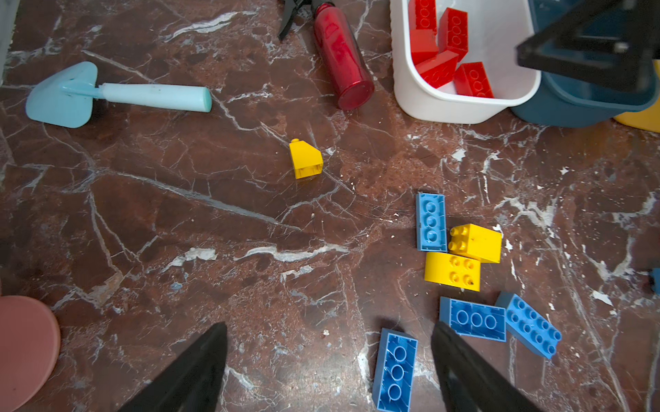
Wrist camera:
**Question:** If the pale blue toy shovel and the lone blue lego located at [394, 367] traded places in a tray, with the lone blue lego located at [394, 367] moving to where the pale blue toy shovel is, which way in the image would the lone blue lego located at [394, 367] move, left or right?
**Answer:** left

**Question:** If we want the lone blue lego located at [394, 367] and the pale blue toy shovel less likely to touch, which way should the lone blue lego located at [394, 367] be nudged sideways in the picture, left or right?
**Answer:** right

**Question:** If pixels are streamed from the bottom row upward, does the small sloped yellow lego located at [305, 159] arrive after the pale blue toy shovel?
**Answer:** no

